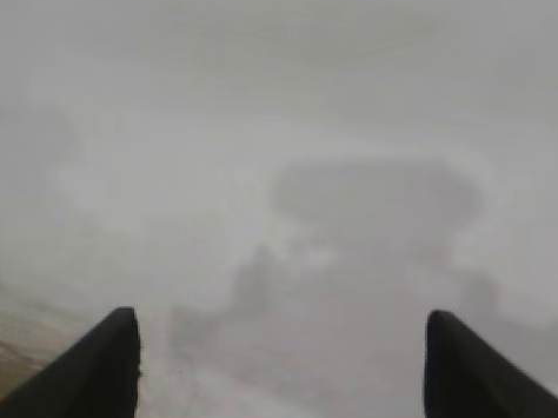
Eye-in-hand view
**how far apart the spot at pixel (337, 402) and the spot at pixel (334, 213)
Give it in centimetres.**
8.1 centimetres

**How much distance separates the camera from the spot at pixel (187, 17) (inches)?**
11.6 inches

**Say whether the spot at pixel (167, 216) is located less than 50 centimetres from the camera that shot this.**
yes

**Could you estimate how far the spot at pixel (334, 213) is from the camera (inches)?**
10.7 inches

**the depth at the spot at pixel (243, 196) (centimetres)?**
28.0 centimetres

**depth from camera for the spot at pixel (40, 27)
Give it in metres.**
0.307 metres

